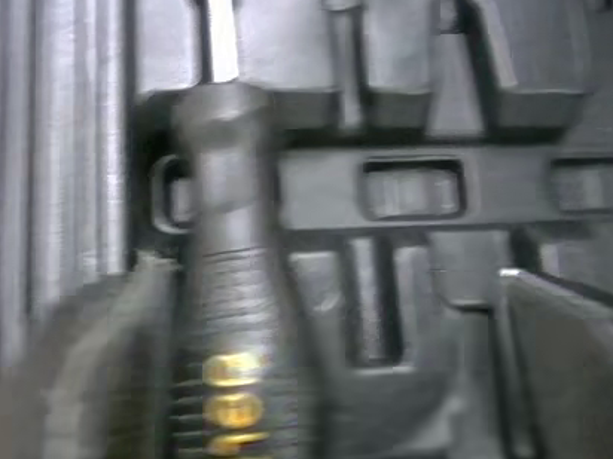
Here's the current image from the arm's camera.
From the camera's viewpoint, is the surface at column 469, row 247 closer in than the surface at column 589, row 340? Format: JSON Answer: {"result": false}
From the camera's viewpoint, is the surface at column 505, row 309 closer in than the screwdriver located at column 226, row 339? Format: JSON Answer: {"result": false}
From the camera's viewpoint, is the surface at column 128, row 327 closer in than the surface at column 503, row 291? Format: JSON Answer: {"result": true}
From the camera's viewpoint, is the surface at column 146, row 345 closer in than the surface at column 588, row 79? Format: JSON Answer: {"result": true}
